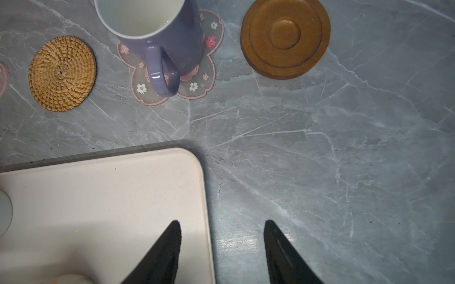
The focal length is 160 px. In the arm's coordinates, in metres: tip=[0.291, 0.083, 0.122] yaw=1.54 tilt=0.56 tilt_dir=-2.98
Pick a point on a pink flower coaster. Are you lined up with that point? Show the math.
Pink flower coaster: at (198, 81)
Where the gripper would land: (231, 187)
Offset right in the image ~ -0.044 m
Offset up in the image ~ 0.133 m
Image right, in the arm's axes = (cos(yaw), sin(yaw)) = (cos(1.54), sin(1.54)) = (0.031, 1.000)
Image up, in the arm's axes = (-sin(yaw), cos(yaw)) = (-1.000, 0.031)
Move = offset right * image right + offset up * image up = -0.044 * (0.031, 1.000) + 0.133 * (-1.000, 0.031) = (-0.134, -0.040) m
Goal = tip + move = (0.291, 0.083) + (-0.134, -0.040) = (0.157, 0.043) m
Distance to move = sqrt((-0.134)**2 + (-0.040)**2) = 0.140 m
Lined up (within 0.02 m)? 0.140 >= 0.02, so no
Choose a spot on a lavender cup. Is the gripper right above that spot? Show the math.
Lavender cup: at (152, 37)
Where the gripper would land: (231, 187)
Offset right in the image ~ -0.060 m
Offset up in the image ~ 0.133 m
Image right, in the arm's axes = (cos(yaw), sin(yaw)) = (cos(1.54), sin(1.54)) = (0.031, 1.000)
Image up, in the arm's axes = (-sin(yaw), cos(yaw)) = (-1.000, 0.031)
Move = offset right * image right + offset up * image up = -0.060 * (0.031, 1.000) + 0.133 * (-1.000, 0.031) = (-0.135, -0.056) m
Goal = tip + move = (0.291, 0.083) + (-0.135, -0.056) = (0.156, 0.027) m
Distance to move = sqrt((-0.135)**2 + (-0.056)**2) = 0.146 m
Lined up (within 0.02 m)? 0.146 >= 0.02, so no
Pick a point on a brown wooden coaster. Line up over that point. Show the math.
Brown wooden coaster: at (285, 33)
Where the gripper would land: (231, 187)
Offset right in the image ~ 0.072 m
Offset up in the image ~ 0.185 m
Image right, in the arm's axes = (cos(yaw), sin(yaw)) = (cos(1.54), sin(1.54)) = (0.031, 1.000)
Image up, in the arm's axes = (-sin(yaw), cos(yaw)) = (-1.000, 0.031)
Move = offset right * image right + offset up * image up = 0.072 * (0.031, 1.000) + 0.185 * (-1.000, 0.031) = (-0.183, 0.078) m
Goal = tip + move = (0.291, 0.083) + (-0.183, 0.078) = (0.108, 0.161) m
Distance to move = sqrt((-0.183)**2 + 0.078**2) = 0.199 m
Lined up to begin with (within 0.02 m)? 0.199 >= 0.02, so no
